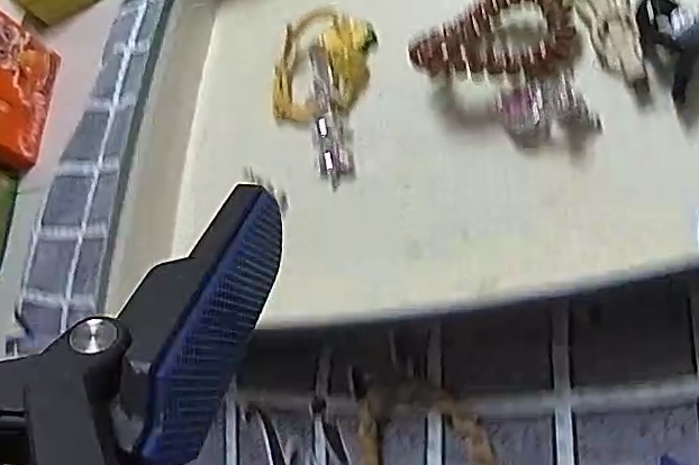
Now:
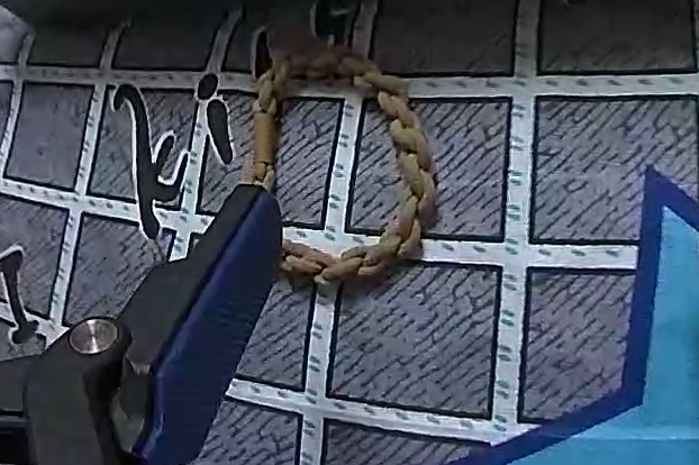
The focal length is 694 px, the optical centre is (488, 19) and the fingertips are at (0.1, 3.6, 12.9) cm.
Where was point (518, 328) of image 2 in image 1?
out of view
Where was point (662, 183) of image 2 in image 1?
out of view
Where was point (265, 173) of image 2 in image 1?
out of view
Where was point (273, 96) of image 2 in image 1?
[372, 422]
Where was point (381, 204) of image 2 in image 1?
out of view
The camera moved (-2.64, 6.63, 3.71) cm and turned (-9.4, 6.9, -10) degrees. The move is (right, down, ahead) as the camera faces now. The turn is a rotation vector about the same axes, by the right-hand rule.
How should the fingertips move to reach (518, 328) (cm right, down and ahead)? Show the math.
Match in image 1: out of view, so can't triangulate
Depth ≈ 13.4 cm
Right of the camera ≈ 0.6 cm
Down from the camera ≈ 6.4 cm
Offset = (right, down, depth) − fingertips = (0.6, 6.4, 13.4) − (0.1, 3.6, 12.9) = (0.5, 2.8, 0.5) cm
Between the fingers? no
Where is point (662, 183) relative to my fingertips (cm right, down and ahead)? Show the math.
Match in image 1: out of view, so can't triangulate
Depth ≈ 14.3 cm
Right of the camera ≈ 3.7 cm
Down from the camera ≈ 3.5 cm
Offset = (right, down, depth) − fingertips = (3.7, 3.5, 14.3) − (0.1, 3.6, 12.9) = (3.6, -0.1, 1.4) cm
Between the fingers? maybe
